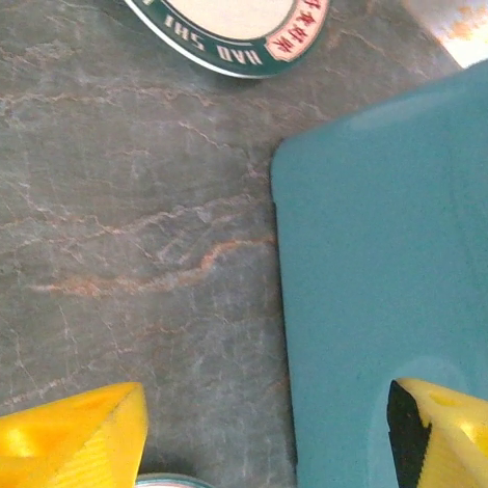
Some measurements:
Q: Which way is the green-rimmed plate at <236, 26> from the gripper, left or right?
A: left
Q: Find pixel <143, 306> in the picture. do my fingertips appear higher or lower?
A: lower
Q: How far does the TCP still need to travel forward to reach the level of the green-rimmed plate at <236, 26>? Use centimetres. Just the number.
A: 21.9
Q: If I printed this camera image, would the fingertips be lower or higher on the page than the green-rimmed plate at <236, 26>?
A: lower
